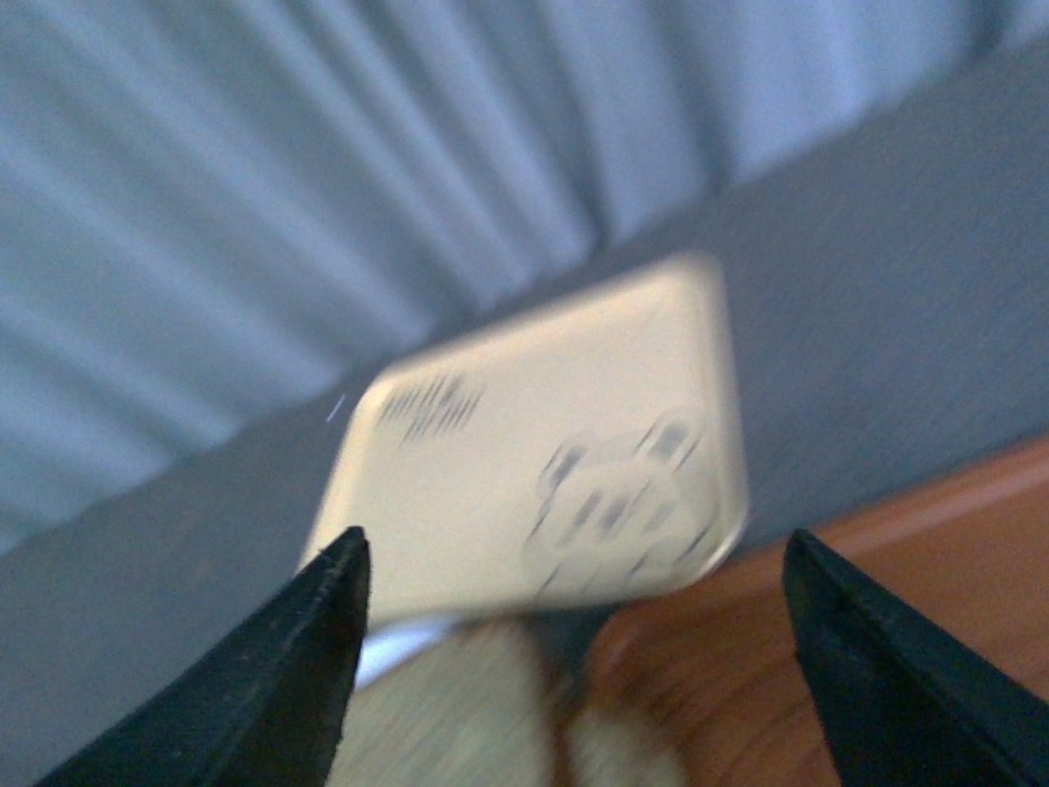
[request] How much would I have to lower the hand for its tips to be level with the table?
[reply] 20 cm
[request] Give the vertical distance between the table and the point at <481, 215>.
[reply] 8 cm
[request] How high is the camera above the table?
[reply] 28 cm
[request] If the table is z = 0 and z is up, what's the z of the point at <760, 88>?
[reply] 6 cm
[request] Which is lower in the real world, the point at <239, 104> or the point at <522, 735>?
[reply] The point at <522, 735>
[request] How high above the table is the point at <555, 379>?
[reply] 0 cm
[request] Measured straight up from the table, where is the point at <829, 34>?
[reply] 7 cm
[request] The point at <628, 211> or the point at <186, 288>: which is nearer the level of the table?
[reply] The point at <628, 211>
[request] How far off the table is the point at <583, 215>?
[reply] 3 cm
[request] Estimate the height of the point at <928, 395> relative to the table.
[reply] 0 cm
